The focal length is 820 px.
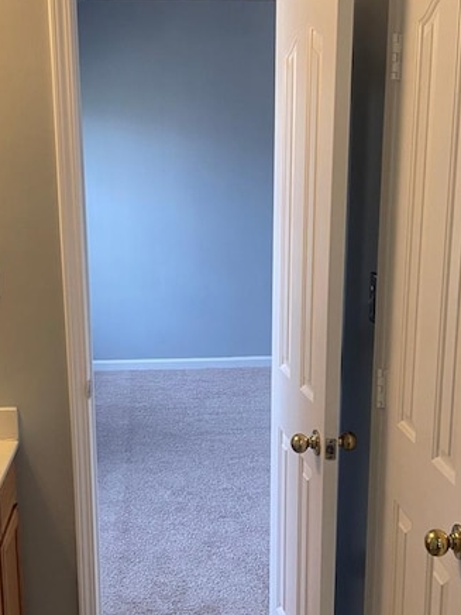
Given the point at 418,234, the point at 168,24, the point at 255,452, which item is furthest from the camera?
the point at 168,24

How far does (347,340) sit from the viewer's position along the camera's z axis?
2.35 meters

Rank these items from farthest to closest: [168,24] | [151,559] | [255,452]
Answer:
[168,24] > [255,452] > [151,559]

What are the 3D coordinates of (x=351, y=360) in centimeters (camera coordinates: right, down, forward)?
(34, 15, 231)

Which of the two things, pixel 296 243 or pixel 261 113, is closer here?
pixel 296 243

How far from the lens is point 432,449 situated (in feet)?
5.48

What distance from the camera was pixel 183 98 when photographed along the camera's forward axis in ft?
19.5

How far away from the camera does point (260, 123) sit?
19.8ft

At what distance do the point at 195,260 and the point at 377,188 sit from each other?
159 inches

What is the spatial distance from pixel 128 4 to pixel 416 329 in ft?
15.3

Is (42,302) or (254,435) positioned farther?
(254,435)

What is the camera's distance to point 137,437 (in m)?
4.96

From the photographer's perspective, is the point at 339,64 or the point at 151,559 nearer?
the point at 339,64

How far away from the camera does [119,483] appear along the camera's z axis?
425 cm

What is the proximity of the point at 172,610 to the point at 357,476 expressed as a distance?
3.73 ft

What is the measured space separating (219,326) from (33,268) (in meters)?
3.80

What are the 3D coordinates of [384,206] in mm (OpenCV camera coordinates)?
(356, -232, 1973)

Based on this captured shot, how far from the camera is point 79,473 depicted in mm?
2566

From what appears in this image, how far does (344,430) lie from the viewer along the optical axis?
2356 millimetres

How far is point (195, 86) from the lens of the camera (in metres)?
5.96

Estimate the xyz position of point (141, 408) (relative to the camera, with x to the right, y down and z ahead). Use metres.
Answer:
(-0.60, 0.68, 5.50)

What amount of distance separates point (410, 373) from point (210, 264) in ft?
14.4

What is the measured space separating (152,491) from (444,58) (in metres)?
2.99
